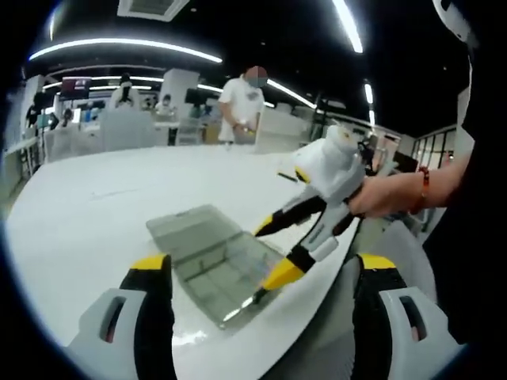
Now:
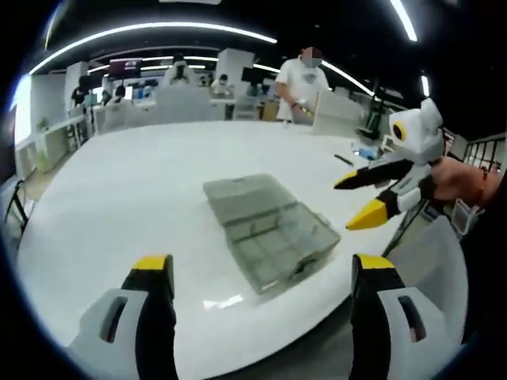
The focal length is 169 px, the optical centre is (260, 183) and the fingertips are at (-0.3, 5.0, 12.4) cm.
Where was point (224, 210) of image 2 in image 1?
[170, 248]
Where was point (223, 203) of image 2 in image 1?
[168, 241]
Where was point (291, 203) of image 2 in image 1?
[237, 233]
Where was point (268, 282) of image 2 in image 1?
[226, 317]
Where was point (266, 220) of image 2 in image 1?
[214, 254]
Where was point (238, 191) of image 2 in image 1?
[182, 226]
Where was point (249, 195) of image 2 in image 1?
[193, 229]
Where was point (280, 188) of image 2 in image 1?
[223, 219]
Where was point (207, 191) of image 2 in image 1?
[152, 229]
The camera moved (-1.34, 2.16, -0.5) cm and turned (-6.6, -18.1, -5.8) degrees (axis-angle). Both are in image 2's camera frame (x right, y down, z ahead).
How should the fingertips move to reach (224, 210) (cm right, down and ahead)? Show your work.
In image 1: (170, 248)
Lens distortion: too large to triangulate
Estimated depth ≈ 29.7 cm
Right of the camera ≈ -6.5 cm
Down from the camera ≈ 4.8 cm
Offset = (right, down, depth) - fingertips = (-6.5, 4.8, 29.7) - (-0.3, 5.0, 12.4) = (-6.2, -0.2, 17.3) cm
Between the fingers? no
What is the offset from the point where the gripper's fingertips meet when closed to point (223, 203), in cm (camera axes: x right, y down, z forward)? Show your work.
In image 1: (168, 241)
Lens distortion: too large to triangulate
Estimated depth ≈ 31.4 cm
Right of the camera ≈ -7.1 cm
Down from the camera ≈ 3.8 cm
Offset = (right, down, depth) - fingertips = (-7.1, 3.8, 31.4) - (-0.3, 5.0, 12.4) = (-6.8, -1.2, 19.0) cm
Between the fingers? no
